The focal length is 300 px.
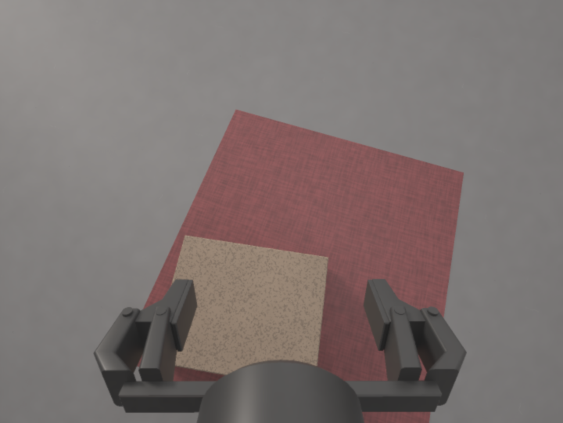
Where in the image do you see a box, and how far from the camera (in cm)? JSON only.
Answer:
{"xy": [250, 305], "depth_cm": 23.7}

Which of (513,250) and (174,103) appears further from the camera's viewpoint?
(174,103)

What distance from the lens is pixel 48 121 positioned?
0.33 metres

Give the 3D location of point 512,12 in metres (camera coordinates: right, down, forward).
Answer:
(0.299, -0.257, 0.391)

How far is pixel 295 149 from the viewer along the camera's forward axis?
1.053 feet

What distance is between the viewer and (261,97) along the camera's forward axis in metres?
0.34

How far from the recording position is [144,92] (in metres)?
0.35

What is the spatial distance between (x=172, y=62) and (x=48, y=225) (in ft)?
0.74

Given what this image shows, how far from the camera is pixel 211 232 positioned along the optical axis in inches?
11.40

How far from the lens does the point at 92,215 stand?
29.6cm

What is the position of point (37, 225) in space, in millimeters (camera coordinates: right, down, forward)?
(-235, 14, 292)

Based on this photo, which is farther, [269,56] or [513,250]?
[269,56]

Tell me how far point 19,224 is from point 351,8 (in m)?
0.45

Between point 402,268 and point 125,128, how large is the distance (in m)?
0.32

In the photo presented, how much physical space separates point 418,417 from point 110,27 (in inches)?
20.89

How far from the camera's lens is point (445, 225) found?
29.2 cm

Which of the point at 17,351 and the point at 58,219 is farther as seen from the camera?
the point at 58,219

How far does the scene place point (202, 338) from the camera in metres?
0.23
